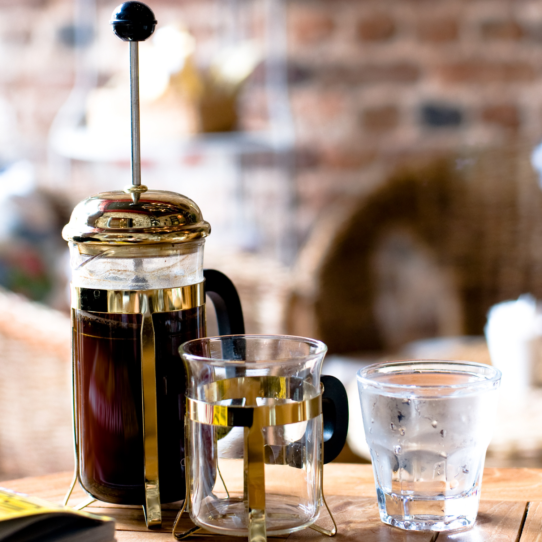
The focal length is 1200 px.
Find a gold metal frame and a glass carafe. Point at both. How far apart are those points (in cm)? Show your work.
Gold metal frame: pixel (148, 369), depth ~ 68.7 cm
Glass carafe: pixel (136, 339), depth ~ 69.2 cm
Difference in the image plane ~ 1.9 cm
Depth difference = 69.2 - 68.7 = 0.5 cm
Distance = sqrt(difference in the image plane**2 + depth difference**2) = sqrt(1.9**2 + 0.5**2) = 2.0 cm
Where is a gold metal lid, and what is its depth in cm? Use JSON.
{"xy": [136, 219], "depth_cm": 68.4}
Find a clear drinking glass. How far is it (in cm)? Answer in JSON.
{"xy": [231, 444], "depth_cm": 66.1}
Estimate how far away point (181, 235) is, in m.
0.691
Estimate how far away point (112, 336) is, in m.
0.694
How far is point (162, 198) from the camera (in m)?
0.704
